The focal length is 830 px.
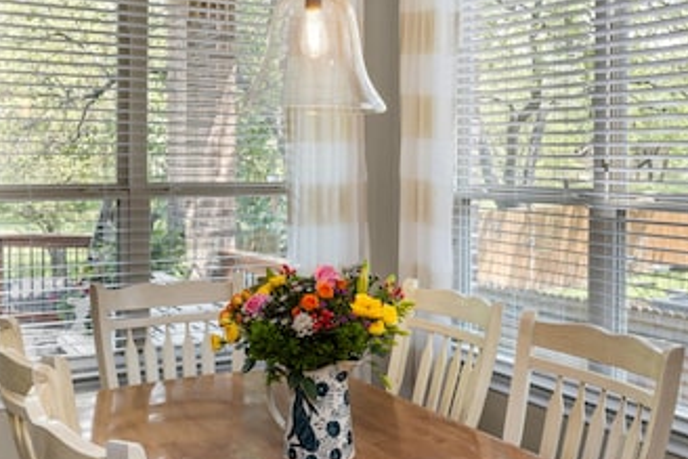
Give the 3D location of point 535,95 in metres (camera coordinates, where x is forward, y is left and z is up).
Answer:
(3.09, -0.73, 0.51)

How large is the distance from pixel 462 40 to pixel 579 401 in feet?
6.29

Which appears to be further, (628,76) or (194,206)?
(194,206)

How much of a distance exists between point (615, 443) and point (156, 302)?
1437mm

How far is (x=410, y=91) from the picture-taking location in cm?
347

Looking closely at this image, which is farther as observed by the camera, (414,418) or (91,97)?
(91,97)

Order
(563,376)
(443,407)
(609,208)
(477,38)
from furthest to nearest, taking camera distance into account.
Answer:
(477,38) → (609,208) → (443,407) → (563,376)

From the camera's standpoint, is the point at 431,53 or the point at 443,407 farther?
the point at 431,53

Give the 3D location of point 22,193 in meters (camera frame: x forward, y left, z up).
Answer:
(3.11, 1.19, 0.14)

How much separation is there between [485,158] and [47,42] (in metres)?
1.76

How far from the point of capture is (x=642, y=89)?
2647 millimetres

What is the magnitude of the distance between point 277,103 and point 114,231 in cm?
161

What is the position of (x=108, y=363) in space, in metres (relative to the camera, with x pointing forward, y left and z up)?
(2.60, 0.72, -0.41)

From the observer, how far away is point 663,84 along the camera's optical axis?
2.58 metres

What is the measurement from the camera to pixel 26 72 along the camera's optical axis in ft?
10.1

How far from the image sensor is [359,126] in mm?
3633

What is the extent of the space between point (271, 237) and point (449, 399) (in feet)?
4.81

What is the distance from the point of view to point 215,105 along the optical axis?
11.3 feet

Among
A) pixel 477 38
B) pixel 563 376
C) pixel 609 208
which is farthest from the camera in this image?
pixel 477 38

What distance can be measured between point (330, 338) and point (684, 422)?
55.2 inches

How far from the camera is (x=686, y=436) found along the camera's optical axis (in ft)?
8.28

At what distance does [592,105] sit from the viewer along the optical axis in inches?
112

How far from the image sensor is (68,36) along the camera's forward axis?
3134mm
